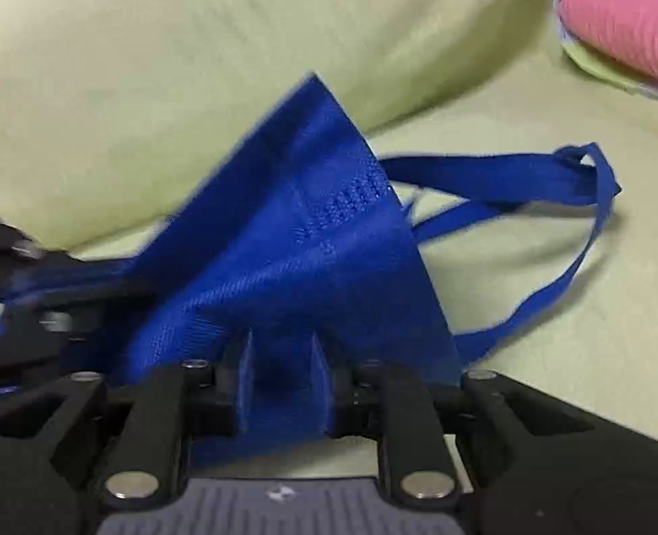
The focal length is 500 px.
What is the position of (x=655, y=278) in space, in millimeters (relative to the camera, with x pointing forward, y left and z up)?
(222, -172, -9)

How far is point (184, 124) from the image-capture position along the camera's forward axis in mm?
558

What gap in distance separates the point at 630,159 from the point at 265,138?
0.299m

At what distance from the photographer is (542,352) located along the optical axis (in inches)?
8.55

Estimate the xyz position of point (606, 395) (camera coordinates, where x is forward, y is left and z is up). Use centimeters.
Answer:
(18.1, -11.7, -5.5)

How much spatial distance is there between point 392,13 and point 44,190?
0.497 m

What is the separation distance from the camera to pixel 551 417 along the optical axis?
74mm

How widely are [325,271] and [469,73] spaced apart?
513 millimetres

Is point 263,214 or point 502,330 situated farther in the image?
point 502,330

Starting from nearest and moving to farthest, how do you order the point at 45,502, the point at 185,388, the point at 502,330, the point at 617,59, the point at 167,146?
1. the point at 45,502
2. the point at 185,388
3. the point at 502,330
4. the point at 617,59
5. the point at 167,146

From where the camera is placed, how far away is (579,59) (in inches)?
19.50

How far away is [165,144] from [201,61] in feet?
0.364

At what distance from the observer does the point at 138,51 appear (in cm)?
51.6

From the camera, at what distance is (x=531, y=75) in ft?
1.810

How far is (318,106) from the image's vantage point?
0.573 feet

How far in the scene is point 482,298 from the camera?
0.878ft

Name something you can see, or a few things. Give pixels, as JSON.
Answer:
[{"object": "bag", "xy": [292, 258]}]

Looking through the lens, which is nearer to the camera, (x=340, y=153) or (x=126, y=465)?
(x=126, y=465)
